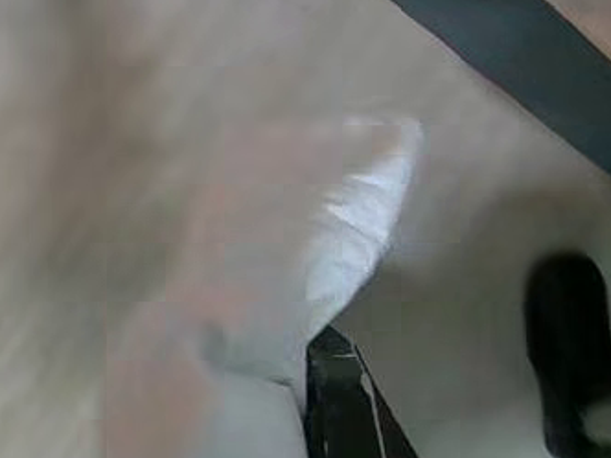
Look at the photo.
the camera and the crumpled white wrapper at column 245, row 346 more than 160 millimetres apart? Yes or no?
no

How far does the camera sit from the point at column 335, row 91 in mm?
646

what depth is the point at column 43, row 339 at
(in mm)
635

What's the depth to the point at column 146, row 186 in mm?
637

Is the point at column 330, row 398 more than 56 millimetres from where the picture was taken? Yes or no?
yes

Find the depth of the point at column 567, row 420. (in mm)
642

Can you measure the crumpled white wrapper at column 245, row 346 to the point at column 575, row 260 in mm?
640

